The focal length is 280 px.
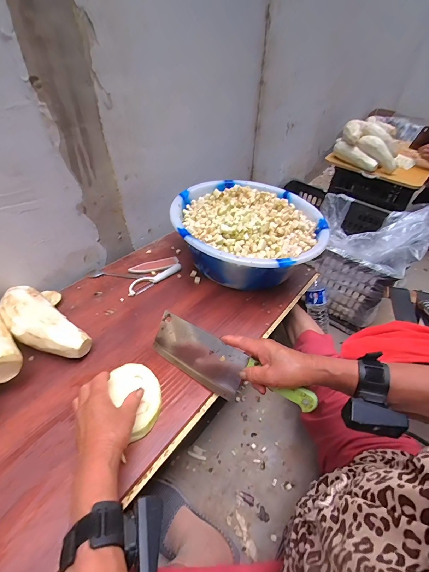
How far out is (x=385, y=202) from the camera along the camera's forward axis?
1.179 metres

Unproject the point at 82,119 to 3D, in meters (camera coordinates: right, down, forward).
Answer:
(-0.245, -0.310, 0.514)

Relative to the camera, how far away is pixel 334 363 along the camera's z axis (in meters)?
0.372

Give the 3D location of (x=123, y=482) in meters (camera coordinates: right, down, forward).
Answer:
(-0.122, 0.261, 0.367)

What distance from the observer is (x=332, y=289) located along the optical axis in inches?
32.67

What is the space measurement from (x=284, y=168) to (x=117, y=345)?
2.820ft

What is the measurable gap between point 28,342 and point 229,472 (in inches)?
19.50

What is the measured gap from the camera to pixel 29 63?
1.384 feet

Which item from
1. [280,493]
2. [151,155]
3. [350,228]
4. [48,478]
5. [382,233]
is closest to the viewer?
[48,478]

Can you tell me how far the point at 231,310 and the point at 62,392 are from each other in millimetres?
345

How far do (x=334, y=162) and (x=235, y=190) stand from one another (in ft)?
2.239

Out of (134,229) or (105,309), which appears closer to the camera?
(105,309)

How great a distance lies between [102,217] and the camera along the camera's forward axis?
0.636m

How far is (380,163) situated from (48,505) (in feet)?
4.358

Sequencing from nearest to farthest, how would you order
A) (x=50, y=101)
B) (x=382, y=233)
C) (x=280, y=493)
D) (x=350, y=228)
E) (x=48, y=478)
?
(x=48, y=478), (x=50, y=101), (x=280, y=493), (x=382, y=233), (x=350, y=228)

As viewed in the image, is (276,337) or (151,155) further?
(276,337)

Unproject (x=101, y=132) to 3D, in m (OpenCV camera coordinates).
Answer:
(-0.227, -0.310, 0.555)

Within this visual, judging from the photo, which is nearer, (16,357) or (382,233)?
(16,357)

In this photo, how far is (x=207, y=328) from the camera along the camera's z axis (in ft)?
1.854

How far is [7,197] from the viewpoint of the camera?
1.519ft

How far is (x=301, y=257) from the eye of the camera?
54.4cm

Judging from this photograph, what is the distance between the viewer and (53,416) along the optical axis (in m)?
0.411

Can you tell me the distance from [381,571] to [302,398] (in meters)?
0.193
